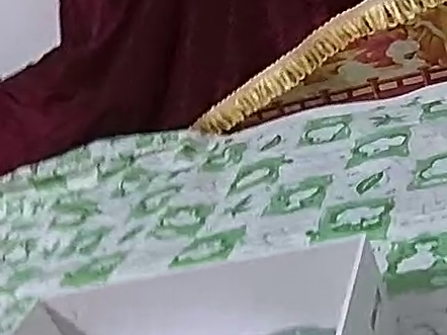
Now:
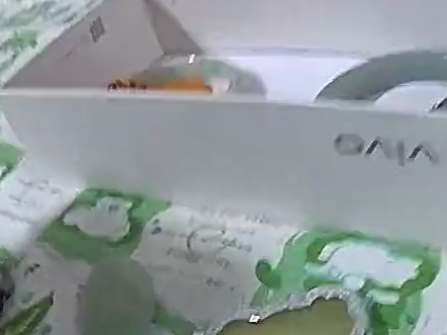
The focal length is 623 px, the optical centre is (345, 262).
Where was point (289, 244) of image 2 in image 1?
out of view
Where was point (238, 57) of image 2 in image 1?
out of view
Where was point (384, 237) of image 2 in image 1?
out of view
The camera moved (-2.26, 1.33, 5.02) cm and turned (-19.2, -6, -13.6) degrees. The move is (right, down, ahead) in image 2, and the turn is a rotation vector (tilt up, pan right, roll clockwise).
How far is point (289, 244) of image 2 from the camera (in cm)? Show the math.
Same point in image 1: out of view, so can't triangulate
Estimated depth ≈ 18.0 cm
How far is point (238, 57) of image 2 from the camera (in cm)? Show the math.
Same point in image 1: out of view, so can't triangulate
Estimated depth ≈ 26.3 cm
